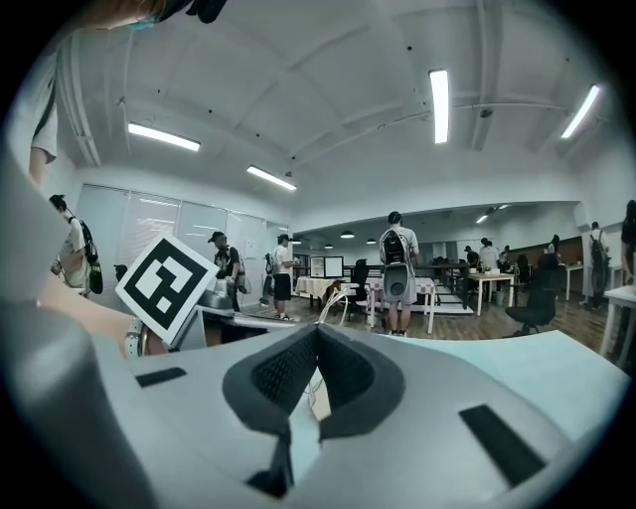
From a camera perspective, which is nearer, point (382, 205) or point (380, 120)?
point (380, 120)

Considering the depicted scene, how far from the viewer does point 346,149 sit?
3129mm

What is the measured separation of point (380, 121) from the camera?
222.8 centimetres

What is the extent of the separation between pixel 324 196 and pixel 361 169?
50.70 inches

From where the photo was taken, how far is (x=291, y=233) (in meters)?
4.964

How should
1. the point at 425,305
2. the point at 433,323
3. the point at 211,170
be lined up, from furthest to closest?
the point at 211,170 > the point at 425,305 > the point at 433,323

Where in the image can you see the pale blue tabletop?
(541, 373)

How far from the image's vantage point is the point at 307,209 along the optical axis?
467.5cm

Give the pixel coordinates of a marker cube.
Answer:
(166, 283)

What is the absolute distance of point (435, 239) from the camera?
504.2 cm

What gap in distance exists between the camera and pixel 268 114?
6.938 feet

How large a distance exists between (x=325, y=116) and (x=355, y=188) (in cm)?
189.4

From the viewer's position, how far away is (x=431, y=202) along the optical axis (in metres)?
2.648

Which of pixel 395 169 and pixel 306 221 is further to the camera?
pixel 306 221

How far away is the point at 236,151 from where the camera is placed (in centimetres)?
286.2

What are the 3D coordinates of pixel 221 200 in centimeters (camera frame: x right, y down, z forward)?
(-233.8, -124.4, 315.4)

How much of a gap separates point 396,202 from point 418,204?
509mm

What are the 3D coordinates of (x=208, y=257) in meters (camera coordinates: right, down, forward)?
(-2.408, 0.132, 2.866)

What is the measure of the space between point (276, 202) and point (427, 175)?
4.143m
